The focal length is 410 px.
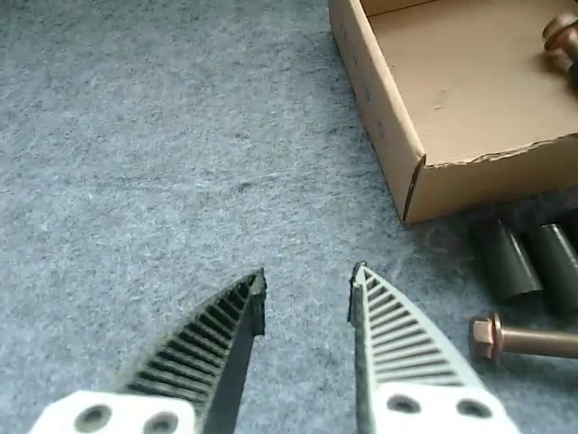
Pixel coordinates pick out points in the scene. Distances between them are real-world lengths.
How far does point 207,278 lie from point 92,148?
119 mm

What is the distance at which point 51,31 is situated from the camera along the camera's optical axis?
314 mm

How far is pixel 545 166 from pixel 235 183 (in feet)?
0.47

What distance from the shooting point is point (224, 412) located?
0.09 metres

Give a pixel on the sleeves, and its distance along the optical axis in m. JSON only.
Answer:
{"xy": [506, 260], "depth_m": 0.166}

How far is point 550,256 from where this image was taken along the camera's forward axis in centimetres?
16.5

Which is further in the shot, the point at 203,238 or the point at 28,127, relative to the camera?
the point at 28,127

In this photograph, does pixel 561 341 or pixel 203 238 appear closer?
pixel 561 341

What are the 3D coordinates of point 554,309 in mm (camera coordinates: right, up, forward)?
(108, -38, 167)

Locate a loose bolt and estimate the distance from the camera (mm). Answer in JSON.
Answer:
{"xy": [524, 339], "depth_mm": 152}

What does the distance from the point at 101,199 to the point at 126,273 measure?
2.02 inches

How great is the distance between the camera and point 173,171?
0.23 metres

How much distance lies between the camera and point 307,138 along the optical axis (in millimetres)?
228

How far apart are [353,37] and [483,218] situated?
10.9cm

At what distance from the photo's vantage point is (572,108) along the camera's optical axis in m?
0.21

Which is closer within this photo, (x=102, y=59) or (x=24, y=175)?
(x=24, y=175)

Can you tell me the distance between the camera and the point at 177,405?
7.4cm

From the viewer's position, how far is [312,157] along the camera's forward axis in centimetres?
22.2

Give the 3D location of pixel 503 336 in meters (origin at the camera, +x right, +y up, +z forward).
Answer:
(0.080, -0.045, 0.153)
